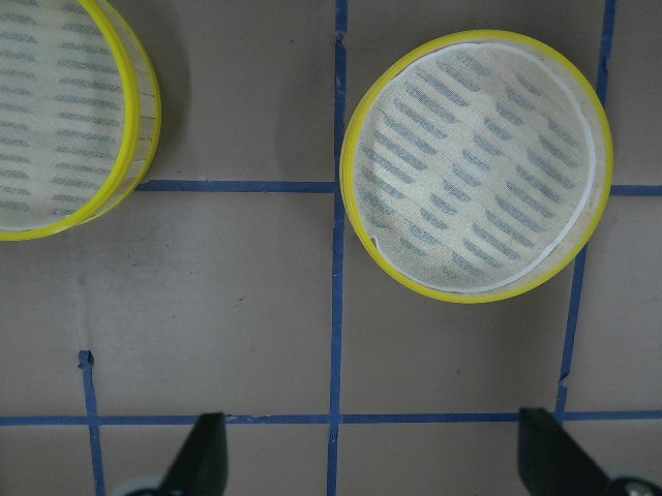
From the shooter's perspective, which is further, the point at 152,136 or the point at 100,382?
the point at 100,382

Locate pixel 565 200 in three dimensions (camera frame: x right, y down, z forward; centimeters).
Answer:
(20.8, -4.2, 43.0)

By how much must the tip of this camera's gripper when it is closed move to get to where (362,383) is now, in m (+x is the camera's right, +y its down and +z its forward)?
(0.018, 0.081, 0.330)

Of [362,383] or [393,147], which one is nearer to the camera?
[393,147]

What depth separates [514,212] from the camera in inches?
17.00

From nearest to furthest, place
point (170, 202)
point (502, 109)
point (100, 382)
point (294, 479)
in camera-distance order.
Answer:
point (502, 109)
point (170, 202)
point (100, 382)
point (294, 479)

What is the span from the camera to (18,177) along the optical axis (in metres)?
0.408

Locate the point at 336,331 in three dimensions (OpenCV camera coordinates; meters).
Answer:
(0.003, 0.083, 0.477)

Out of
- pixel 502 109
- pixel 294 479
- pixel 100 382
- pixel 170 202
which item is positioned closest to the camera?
pixel 502 109

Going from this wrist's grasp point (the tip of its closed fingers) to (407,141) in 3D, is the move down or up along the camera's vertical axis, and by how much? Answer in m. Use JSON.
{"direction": "up", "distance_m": 0.150}

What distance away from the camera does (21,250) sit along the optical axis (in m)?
0.449

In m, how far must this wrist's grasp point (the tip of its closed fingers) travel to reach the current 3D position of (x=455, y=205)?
0.301

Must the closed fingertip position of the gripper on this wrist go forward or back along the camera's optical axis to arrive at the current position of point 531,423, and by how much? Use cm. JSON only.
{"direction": "back", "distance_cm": 2.3}

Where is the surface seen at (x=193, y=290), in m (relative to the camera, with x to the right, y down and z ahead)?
(-0.134, 0.041, 0.463)

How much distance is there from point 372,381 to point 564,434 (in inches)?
14.72

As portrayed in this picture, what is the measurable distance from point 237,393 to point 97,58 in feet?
1.086

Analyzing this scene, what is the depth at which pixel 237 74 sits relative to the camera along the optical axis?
0.423 m

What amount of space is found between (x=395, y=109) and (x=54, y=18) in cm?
28.6

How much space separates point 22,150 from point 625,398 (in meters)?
0.627

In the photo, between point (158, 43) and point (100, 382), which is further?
point (100, 382)

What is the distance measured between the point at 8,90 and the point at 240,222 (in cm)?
21.7

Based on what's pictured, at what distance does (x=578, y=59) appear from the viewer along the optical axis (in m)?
0.430

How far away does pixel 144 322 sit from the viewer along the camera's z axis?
468 millimetres

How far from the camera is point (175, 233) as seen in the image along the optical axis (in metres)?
0.451

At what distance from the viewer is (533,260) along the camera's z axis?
0.436 meters

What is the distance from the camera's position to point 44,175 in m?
0.408

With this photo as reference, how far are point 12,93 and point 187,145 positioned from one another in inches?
5.64
